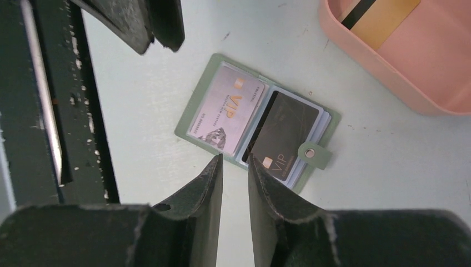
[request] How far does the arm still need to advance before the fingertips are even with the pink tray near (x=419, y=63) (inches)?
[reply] 5.4 in.
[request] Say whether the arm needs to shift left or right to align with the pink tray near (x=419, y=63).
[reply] Right.
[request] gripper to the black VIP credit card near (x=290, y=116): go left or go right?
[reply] Right.
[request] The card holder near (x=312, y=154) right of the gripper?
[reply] Yes.
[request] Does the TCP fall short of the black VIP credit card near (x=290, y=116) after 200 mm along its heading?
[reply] No.
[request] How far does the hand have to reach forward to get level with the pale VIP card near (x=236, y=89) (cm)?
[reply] 12.5 cm.
